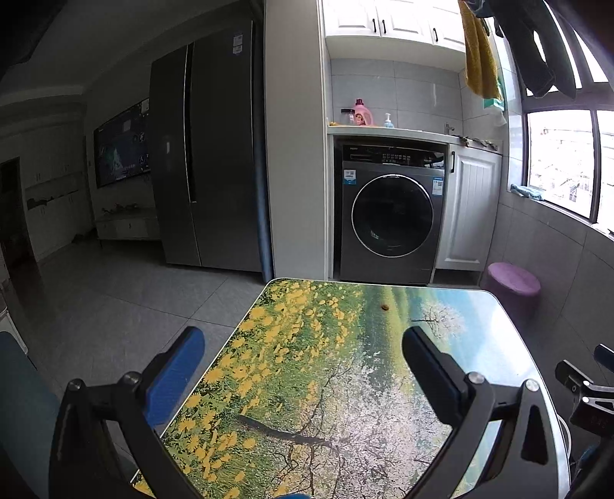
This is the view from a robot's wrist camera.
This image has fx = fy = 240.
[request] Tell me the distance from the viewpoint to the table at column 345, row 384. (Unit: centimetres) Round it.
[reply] 30 cm
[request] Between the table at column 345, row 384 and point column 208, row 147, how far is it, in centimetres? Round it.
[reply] 147 cm
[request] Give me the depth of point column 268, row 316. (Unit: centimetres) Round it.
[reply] 46 cm
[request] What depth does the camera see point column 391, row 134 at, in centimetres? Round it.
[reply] 110 cm
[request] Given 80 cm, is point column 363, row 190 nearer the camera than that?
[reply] Nope
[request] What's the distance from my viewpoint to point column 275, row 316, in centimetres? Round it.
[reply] 46 cm
